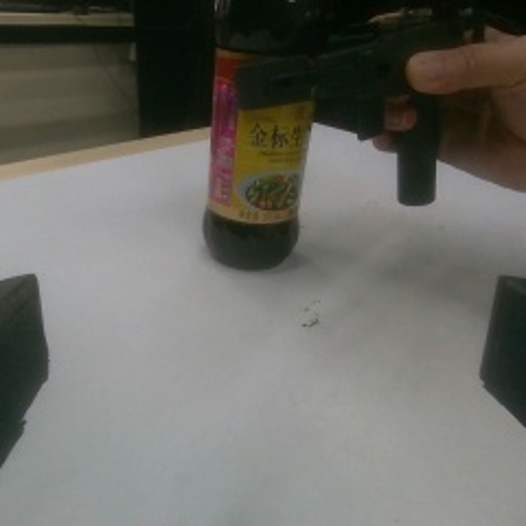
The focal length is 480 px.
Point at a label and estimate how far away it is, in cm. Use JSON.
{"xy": [257, 136], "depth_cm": 26.6}
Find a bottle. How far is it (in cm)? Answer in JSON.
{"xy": [264, 27], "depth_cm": 24.2}
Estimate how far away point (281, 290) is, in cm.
29.8
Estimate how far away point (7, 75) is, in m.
1.475
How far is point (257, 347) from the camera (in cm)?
24.8
